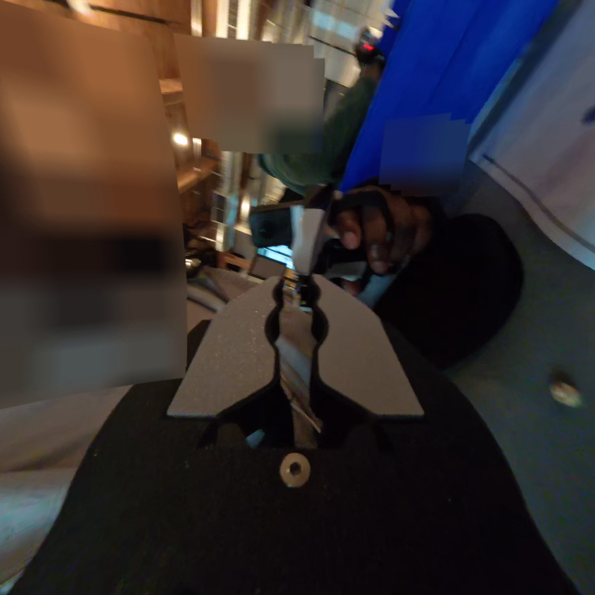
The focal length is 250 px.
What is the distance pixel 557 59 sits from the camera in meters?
0.184

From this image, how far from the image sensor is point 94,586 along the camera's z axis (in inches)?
1.44

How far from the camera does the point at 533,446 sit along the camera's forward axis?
114 mm

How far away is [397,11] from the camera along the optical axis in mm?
1023

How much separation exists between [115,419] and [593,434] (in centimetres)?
16.4

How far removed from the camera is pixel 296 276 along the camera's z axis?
0.144 m

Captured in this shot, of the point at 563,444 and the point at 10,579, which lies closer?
the point at 563,444

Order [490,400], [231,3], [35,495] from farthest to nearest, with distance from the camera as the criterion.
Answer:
[231,3] > [35,495] > [490,400]

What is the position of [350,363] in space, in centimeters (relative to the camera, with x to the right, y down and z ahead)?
(1.6, 2.0, 7.6)

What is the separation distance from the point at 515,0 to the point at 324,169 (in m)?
0.675

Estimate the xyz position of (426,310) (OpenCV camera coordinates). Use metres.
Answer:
(0.107, 0.011, 0.207)

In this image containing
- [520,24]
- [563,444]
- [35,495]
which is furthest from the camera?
[520,24]

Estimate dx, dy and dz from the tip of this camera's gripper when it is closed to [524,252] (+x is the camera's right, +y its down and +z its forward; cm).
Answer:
(14.2, -1.7, 1.2)

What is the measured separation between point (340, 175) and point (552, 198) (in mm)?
568

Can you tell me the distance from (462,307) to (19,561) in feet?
1.033

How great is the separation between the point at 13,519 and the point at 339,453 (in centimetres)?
23.5

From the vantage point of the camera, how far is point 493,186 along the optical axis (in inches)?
8.08

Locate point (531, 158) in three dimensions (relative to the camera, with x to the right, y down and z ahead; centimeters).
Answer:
(16.5, -9.8, 17.6)

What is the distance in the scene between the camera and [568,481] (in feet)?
0.322

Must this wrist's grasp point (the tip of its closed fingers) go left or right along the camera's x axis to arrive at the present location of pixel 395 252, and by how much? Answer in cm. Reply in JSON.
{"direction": "right", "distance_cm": 7.8}

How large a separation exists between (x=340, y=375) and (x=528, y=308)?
135 mm

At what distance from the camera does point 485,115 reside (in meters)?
0.257

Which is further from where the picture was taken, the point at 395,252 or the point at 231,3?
the point at 231,3

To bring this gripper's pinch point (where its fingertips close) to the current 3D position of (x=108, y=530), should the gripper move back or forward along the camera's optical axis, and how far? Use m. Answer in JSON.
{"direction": "back", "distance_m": 0.101}

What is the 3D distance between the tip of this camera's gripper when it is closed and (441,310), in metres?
0.120

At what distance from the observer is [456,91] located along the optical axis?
23.8 cm

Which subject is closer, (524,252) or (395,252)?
(524,252)
